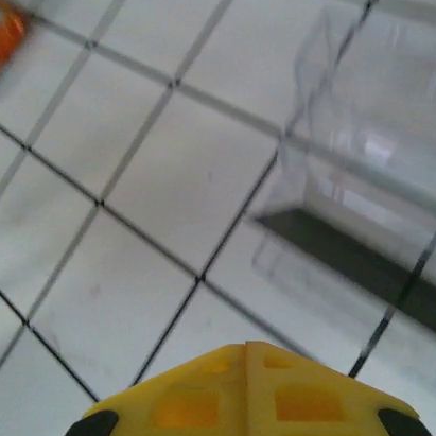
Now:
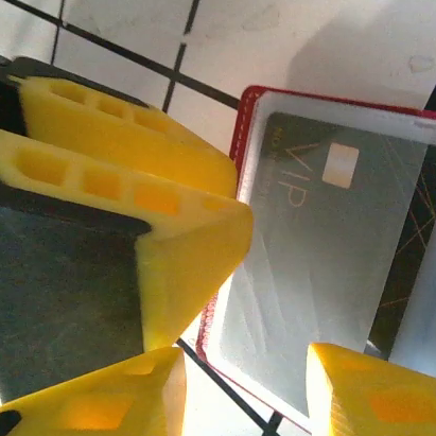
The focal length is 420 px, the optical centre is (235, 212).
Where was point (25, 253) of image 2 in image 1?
out of view
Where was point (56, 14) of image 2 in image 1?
[25, 314]
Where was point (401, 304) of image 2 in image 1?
out of view
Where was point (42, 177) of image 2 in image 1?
out of view
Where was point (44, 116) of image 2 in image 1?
out of view
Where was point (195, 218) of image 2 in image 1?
out of view
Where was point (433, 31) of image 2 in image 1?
out of view
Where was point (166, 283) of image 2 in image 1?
out of view
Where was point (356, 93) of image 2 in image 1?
out of view
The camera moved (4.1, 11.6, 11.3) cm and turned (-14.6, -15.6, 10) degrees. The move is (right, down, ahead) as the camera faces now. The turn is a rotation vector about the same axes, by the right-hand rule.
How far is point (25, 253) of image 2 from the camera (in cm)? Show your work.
In image 1: out of view, so can't triangulate
Depth by eye ≈ 7.2 cm
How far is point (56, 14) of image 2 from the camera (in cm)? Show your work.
In image 1: (25, 314)
Lens distortion: small
With the camera's turn undone = (25, 314) rotated by (14.6, 15.6, -10) degrees = (167, 222)
Disparity in y = 222 - 14 = 208 px
Pixels from centre = 222 - 212 = 10 px
Depth = (focal length × move down - pixels from centre × move ahead) / disparity = (420 × 11.6 - 10 × 11.3) / 208 = (4872 - 113) / 208 = 4759 / 208 = 22.9 cm
